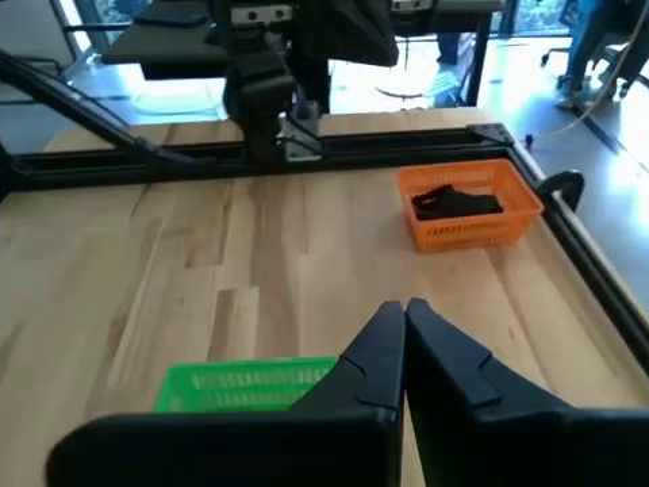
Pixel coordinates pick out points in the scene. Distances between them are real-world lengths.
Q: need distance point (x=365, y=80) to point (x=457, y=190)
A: 234.7 centimeters
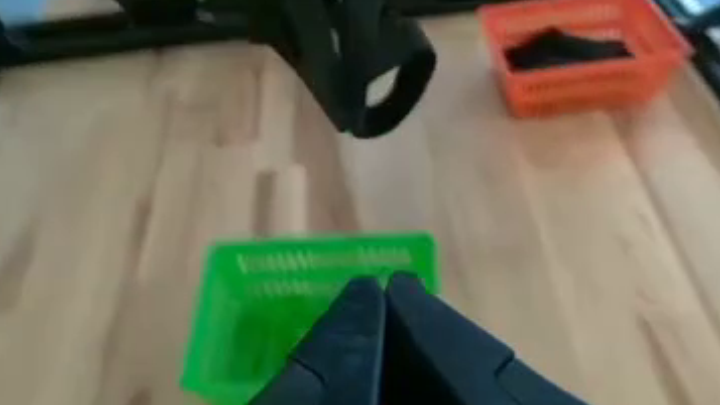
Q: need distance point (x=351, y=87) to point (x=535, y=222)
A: 28.7 centimeters
